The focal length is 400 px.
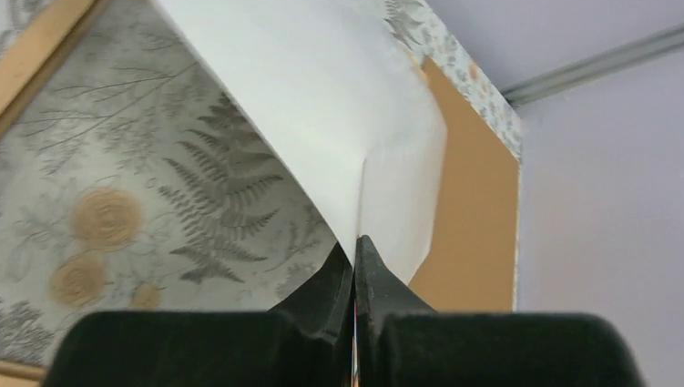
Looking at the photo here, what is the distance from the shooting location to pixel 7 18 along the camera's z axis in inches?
9.30

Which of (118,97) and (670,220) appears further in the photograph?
(670,220)

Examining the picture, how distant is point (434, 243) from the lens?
490 mm

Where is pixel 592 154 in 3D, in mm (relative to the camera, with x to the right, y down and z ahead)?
(420, -66, 641)

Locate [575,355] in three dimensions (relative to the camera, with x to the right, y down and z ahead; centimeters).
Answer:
(1.9, 1.3, 3.1)

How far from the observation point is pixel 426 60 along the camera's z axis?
553 mm

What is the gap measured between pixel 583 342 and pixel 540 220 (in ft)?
2.316

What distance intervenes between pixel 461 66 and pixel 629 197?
32.6 cm

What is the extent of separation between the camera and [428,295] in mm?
464

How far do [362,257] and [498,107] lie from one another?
2.224 ft

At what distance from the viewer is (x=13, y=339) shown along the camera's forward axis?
21.4 centimetres

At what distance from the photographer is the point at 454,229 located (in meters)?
0.529

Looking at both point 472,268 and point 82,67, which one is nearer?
point 82,67

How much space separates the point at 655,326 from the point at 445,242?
291 millimetres

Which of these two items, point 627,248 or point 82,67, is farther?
point 627,248

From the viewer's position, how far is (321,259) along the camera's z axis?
1.199ft

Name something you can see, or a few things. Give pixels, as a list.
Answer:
- white sheet (331, 127)

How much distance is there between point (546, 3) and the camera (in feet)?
1.989
